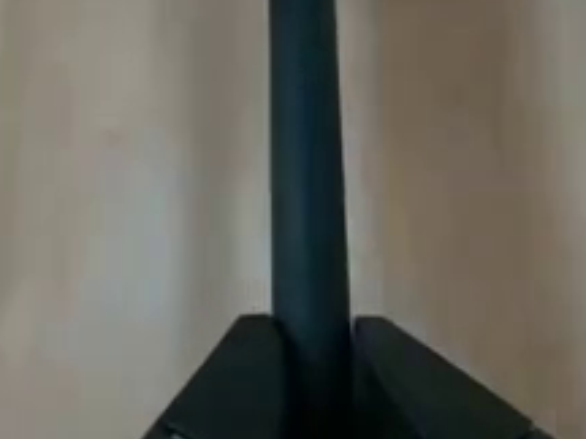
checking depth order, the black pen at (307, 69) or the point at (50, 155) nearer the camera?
The black pen at (307, 69)
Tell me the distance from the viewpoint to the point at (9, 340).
About 0.148 m
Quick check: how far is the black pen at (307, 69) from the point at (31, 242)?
About 0.072 m
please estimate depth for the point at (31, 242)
About 0.156 m
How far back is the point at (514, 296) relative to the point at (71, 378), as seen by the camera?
About 0.027 m
